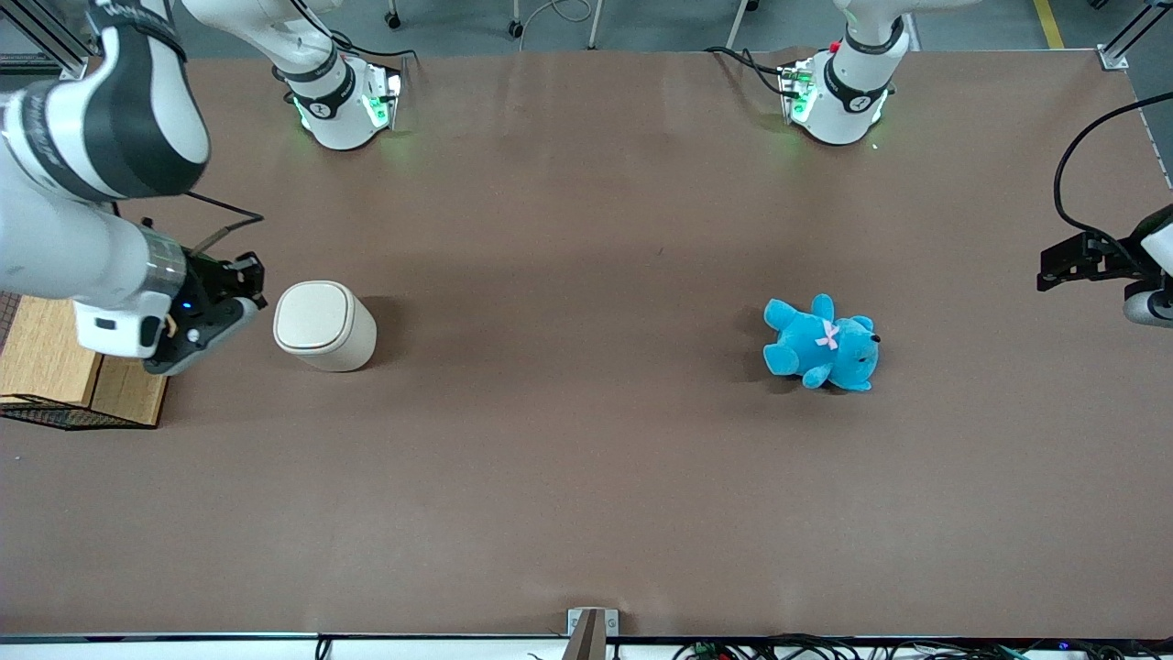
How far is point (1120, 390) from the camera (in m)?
1.078
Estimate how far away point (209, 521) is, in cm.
102.9
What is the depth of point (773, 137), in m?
1.289
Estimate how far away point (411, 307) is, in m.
1.163
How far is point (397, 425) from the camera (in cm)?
108.3
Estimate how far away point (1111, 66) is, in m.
1.345
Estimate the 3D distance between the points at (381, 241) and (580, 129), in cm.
47.5
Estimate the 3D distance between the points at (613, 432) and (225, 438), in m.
0.693
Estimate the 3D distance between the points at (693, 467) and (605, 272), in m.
0.403
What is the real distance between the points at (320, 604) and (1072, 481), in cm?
126.9
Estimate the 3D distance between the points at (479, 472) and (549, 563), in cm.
19.3
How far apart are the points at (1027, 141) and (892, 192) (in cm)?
33.1
